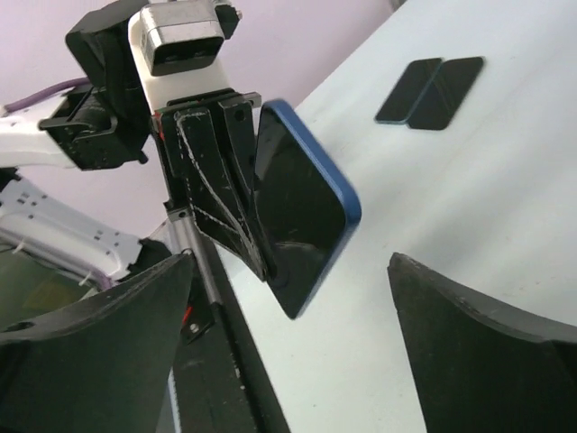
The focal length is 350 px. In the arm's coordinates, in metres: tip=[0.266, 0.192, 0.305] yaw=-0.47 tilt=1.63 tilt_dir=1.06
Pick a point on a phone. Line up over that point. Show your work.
Phone: at (307, 207)
Where the gripper would land: (461, 414)
Offset right in the image ≈ 0.012 m, ignoring height (the point only appears left of the landing spot because of the viewpoint)
Offset up in the image ≈ 0.020 m
Image right, in the arm's axes = (cos(yaw), sin(yaw)) = (cos(-0.47), sin(-0.47)) = (0.892, -0.453)
Image up, in the arm's axes = (-sin(yaw), cos(yaw)) = (0.453, 0.892)
Move = offset right * image right + offset up * image up = 0.012 * (0.892, -0.453) + 0.020 * (0.453, 0.892) = (0.020, 0.012) m
New position = tip + move = (0.266, 0.192) + (0.020, 0.012) = (0.286, 0.204) m
Distance to move = sqrt(0.020^2 + 0.012^2) = 0.023 m
Lined up to begin with (within 0.02 m)? 0.023 >= 0.02, so no
